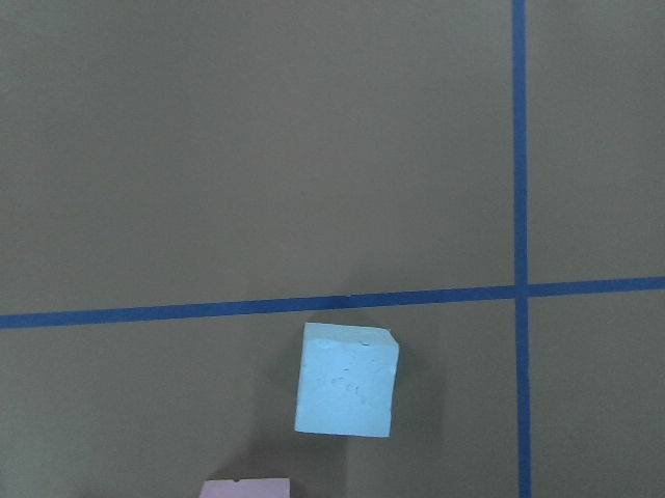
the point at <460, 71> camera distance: 0.35m.
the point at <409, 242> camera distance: 0.36m.
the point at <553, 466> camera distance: 0.38m.
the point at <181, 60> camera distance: 0.34m.
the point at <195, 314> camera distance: 0.35m.
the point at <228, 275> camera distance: 0.35m.
